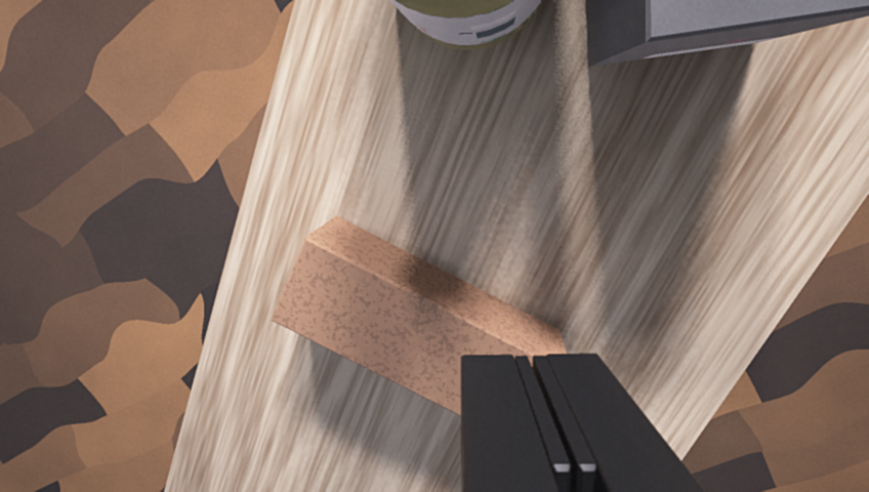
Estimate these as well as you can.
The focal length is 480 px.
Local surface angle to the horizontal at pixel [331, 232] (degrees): 90
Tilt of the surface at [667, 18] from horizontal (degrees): 0
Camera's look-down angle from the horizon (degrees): 72
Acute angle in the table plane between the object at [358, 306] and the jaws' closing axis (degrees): 27
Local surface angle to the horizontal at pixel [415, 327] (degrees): 0
